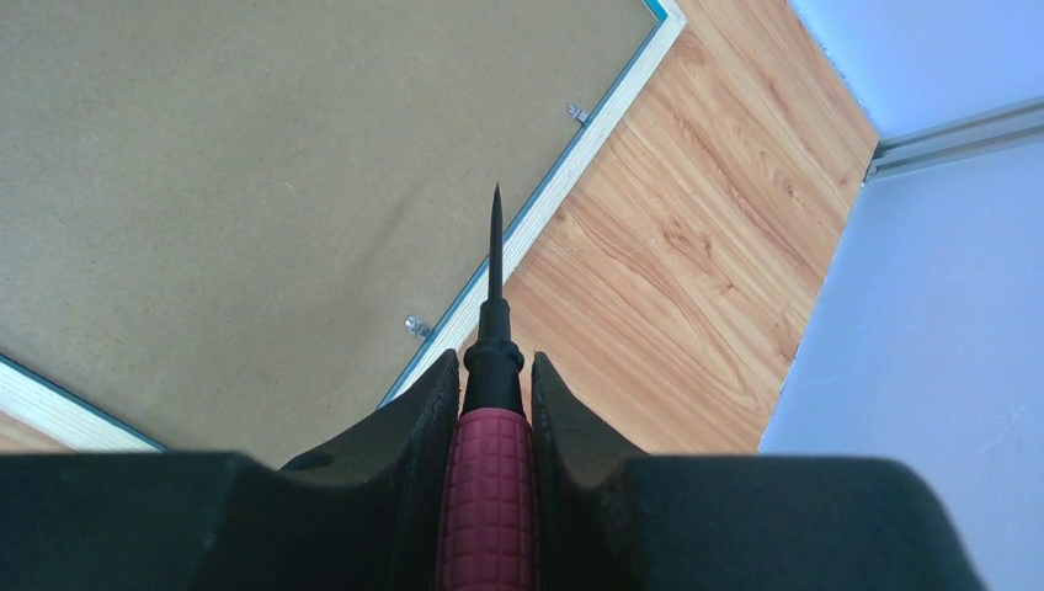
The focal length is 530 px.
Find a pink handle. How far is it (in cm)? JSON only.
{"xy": [488, 541], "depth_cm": 9.7}
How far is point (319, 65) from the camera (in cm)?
27.4
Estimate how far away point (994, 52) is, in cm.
46.7
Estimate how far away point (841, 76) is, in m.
0.555
